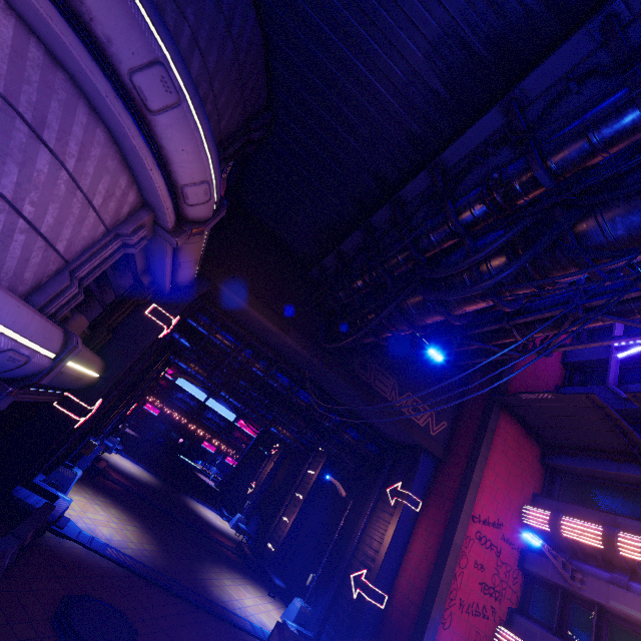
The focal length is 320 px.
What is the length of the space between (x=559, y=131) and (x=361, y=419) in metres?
14.5

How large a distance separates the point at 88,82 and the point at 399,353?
567 inches

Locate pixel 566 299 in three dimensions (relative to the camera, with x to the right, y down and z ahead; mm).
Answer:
(8949, -747, 11664)

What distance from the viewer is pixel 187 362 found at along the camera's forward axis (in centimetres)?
2409

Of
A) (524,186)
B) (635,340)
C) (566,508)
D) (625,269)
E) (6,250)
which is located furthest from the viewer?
(566,508)

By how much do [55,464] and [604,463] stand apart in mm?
24192

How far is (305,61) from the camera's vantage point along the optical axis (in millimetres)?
7945

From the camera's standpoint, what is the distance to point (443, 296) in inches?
285

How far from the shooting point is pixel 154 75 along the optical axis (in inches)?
206

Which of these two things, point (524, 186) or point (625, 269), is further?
point (625, 269)

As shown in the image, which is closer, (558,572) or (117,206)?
(117,206)

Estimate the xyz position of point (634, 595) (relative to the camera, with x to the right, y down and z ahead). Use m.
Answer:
(10.38, 9.09, 10.59)

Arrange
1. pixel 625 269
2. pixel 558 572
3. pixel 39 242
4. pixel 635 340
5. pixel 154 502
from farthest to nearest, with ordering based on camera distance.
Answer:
pixel 154 502, pixel 558 572, pixel 635 340, pixel 625 269, pixel 39 242

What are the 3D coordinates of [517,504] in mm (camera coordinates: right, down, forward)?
(8818, 8234, 14359)

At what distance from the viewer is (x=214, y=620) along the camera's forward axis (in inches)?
428

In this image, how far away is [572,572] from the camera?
12.2m

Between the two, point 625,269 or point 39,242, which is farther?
point 625,269

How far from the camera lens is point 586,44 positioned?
16.9ft

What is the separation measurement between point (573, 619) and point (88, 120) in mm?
20613

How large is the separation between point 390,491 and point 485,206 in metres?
14.0

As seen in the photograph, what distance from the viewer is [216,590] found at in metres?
13.1

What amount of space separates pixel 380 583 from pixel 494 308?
13461 mm

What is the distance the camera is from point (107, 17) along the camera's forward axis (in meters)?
4.68
